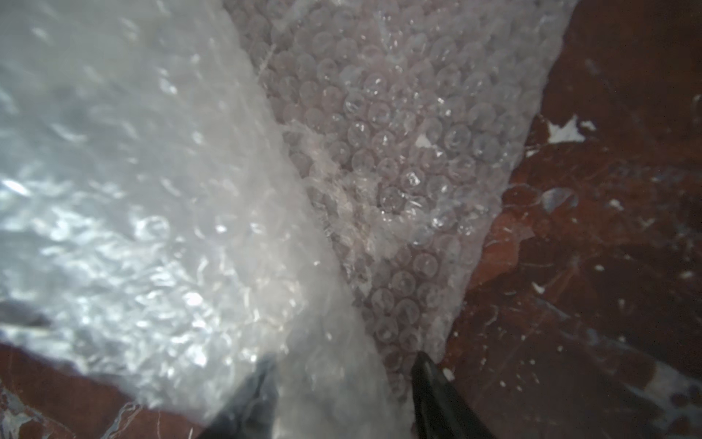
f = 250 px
Work out how far the gripper fingertips are from the bubble wrap near x=403, y=87. Measure in m. Just the number. -> 0.105
